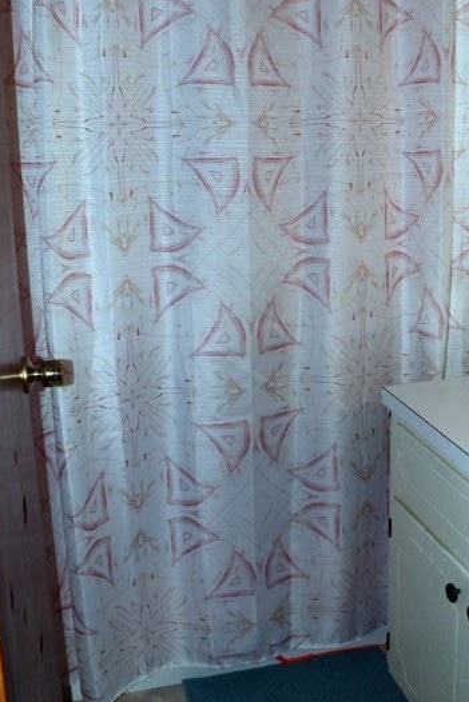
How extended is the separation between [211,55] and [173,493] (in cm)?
101

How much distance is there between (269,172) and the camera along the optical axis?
1781 mm

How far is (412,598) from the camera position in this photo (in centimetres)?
181

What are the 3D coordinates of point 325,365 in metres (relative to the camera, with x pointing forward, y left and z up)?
(1.93, -0.22, -0.03)

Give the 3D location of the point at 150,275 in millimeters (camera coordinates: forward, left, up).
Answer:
(1796, 187, 169)

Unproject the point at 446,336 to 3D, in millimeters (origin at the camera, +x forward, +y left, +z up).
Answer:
(1976, -524, 35)

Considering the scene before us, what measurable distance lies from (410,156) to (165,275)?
63 cm

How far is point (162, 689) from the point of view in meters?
2.12

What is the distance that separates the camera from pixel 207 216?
178 cm

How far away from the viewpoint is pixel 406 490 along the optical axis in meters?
1.77

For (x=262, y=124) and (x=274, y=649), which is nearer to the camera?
(x=262, y=124)

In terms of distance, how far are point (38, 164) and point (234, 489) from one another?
2.89 ft

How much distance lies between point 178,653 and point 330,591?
1.36 feet

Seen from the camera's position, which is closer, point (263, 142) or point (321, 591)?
point (263, 142)

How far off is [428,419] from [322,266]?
1.48 ft

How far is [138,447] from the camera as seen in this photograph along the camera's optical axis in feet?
6.31

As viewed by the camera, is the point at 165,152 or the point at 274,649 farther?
the point at 274,649

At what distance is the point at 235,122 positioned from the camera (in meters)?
1.73

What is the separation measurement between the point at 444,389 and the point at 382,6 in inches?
34.0

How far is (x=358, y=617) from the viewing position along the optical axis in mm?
2169

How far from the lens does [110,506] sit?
1.93 m
